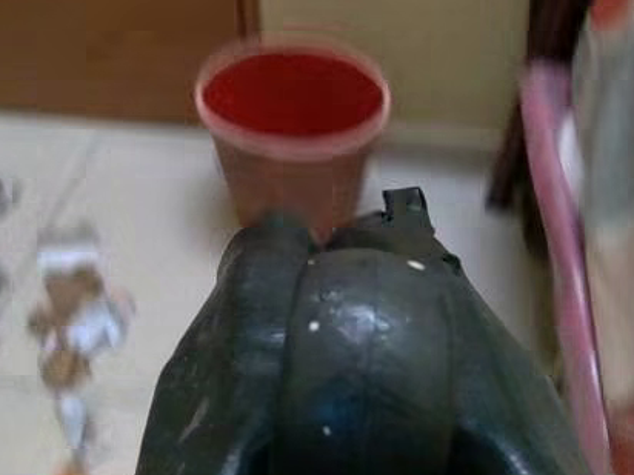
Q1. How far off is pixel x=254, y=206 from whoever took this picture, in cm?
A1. roughly 103.5 cm

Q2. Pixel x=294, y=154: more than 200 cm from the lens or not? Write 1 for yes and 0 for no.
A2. 0

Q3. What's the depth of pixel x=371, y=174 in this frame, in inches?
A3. roughly 49.1 in

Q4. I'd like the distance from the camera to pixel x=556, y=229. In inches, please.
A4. roughly 29.1 in

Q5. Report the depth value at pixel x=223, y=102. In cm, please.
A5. roughly 105.4 cm

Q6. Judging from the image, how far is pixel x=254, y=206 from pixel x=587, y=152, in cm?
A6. roughly 51.0 cm

